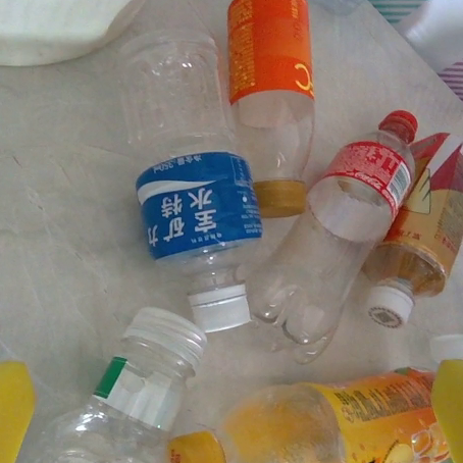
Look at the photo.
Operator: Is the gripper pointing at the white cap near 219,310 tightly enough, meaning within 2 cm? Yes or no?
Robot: No.
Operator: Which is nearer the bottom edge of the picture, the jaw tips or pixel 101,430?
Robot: Pixel 101,430.
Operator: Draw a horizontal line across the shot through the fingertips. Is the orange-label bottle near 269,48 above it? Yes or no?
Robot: Yes.
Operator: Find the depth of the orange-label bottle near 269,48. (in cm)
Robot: 25.4
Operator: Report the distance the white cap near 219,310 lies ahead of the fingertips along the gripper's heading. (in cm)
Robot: 9.8
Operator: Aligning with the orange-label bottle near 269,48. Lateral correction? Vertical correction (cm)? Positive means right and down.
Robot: [2.6, -6.5]
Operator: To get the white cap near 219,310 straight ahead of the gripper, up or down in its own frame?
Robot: down
